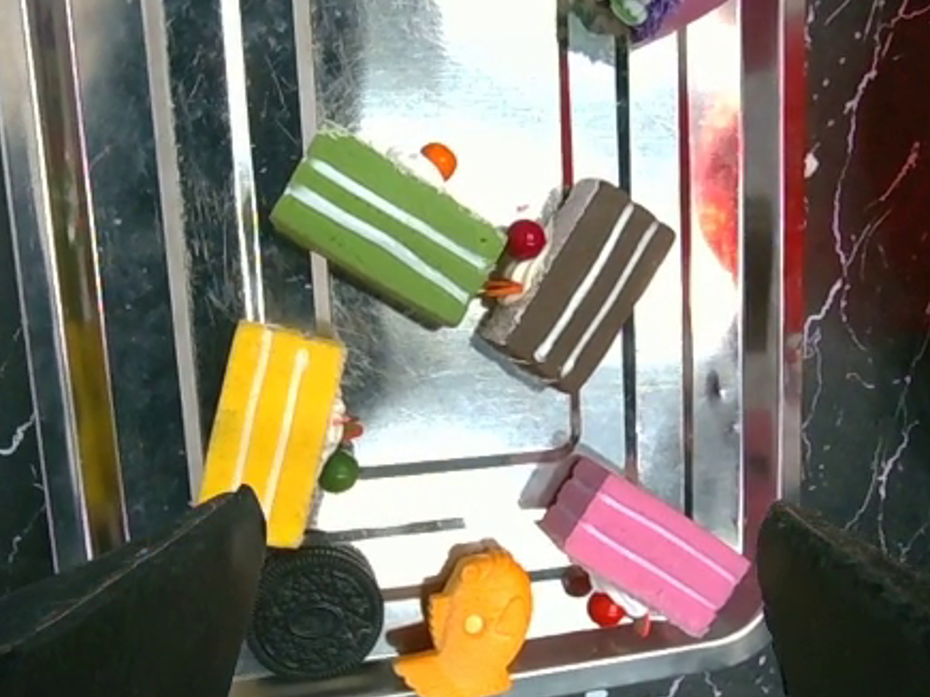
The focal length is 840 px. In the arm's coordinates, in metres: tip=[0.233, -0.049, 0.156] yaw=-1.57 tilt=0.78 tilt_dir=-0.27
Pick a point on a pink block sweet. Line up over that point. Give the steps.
Pink block sweet: at (608, 527)
Where the gripper would land: (402, 413)
Gap right in the picture ≈ 0.064 m
Gap up in the picture ≈ -0.036 m
Picture right, in the arm's axes = (cos(yaw), sin(yaw)) = (cos(-1.57), sin(-1.57)) = (0.001, -1.000)
Picture up, in the arm's axes = (-sin(yaw), cos(yaw)) = (1.000, 0.001)
Move = gap right * picture right + gap up * picture up = 0.064 * (0.001, -1.000) + (-0.036) * (1.000, 0.001) = (-0.036, -0.064) m
Goal = tip + move = (0.233, -0.049) + (-0.036, -0.064) = (0.197, -0.113) m
Distance to move = sqrt((-0.036)^2 + (-0.064)^2) = 0.073 m
Lined up before the move (within 0.02 m)? 0.073 >= 0.02, so no
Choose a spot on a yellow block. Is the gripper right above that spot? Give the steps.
Yellow block: at (282, 384)
Where the gripper would land: (402, 413)
Gap right in the picture ≈ -0.039 m
Gap up in the picture ≈ 0.014 m
Picture right, in the arm's axes = (cos(yaw), sin(yaw)) = (cos(-1.57), sin(-1.57)) = (0.001, -1.000)
Picture up, in the arm's axes = (-sin(yaw), cos(yaw)) = (1.000, 0.001)
Move = gap right * picture right + gap up * picture up = -0.039 * (0.001, -1.000) + 0.014 * (1.000, 0.001) = (0.014, 0.039) m
Goal = tip + move = (0.233, -0.049) + (0.014, 0.039) = (0.247, -0.010) m
Distance to move = sqrt(0.014^2 + 0.039^2) = 0.041 m
Lined up (within 0.02 m)? 0.041 >= 0.02, so no
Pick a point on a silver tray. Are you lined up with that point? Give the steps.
Silver tray: at (178, 28)
Where the gripper would land: (402, 413)
Gap right in the picture ≈ -0.067 m
Gap up in the picture ≈ 0.120 m
Picture right, in the arm's axes = (cos(yaw), sin(yaw)) = (cos(-1.57), sin(-1.57)) = (0.001, -1.000)
Picture up, in the arm's axes = (-sin(yaw), cos(yaw)) = (1.000, 0.001)
Move = gap right * picture right + gap up * picture up = -0.067 * (0.001, -1.000) + 0.120 * (1.000, 0.001) = (0.120, 0.067) m
Goal = tip + move = (0.233, -0.049) + (0.120, 0.067) = (0.353, 0.018) m
Distance to move = sqrt(0.120^2 + 0.067^2) = 0.137 m
Lined up (within 0.02 m)? 0.137 >= 0.02, so no
